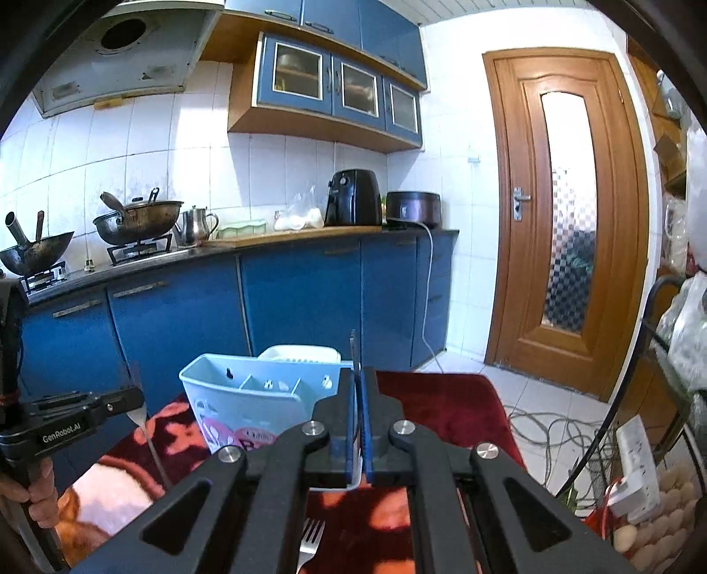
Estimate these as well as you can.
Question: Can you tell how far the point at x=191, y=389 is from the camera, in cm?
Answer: 23.9 cm

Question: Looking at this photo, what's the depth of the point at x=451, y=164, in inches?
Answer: 54.0 in

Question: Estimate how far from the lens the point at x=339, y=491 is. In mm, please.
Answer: 251 mm

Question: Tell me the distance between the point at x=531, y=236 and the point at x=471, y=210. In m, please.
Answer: 0.381 m

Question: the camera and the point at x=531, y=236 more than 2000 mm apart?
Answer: no

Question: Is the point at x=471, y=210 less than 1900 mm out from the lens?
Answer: yes

